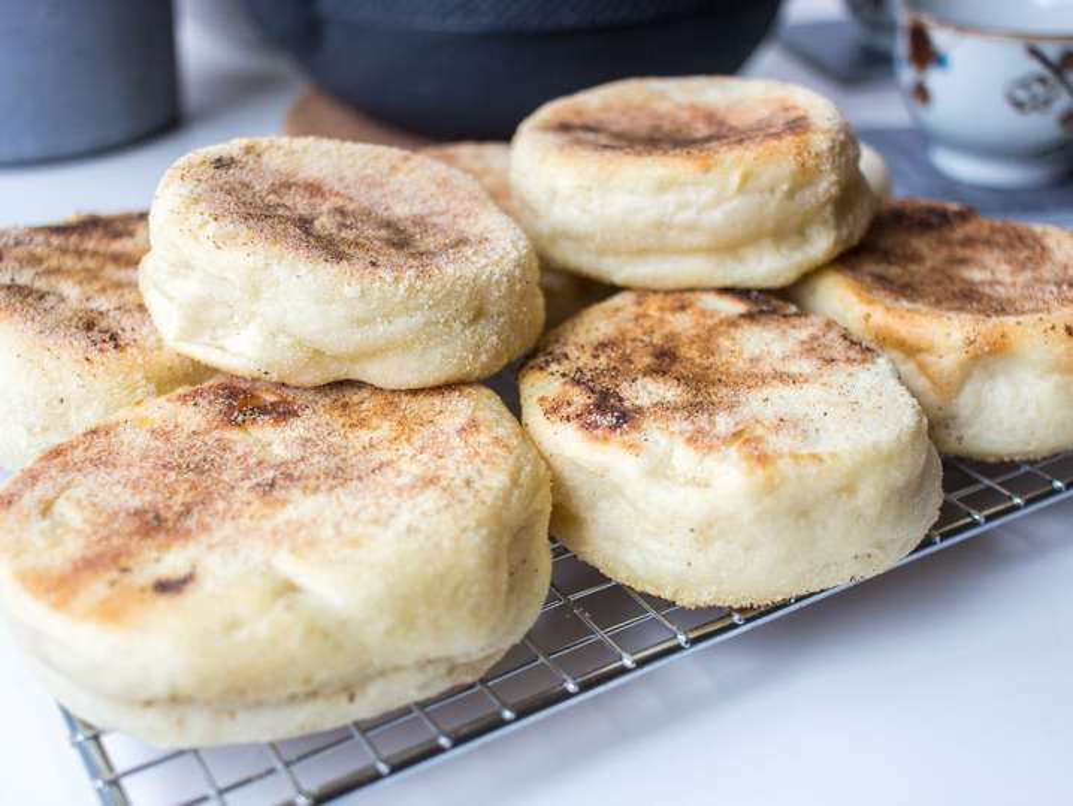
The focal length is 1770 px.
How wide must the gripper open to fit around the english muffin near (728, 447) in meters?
Around 0.09 m.

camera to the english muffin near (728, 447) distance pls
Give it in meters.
Around 0.36 m.

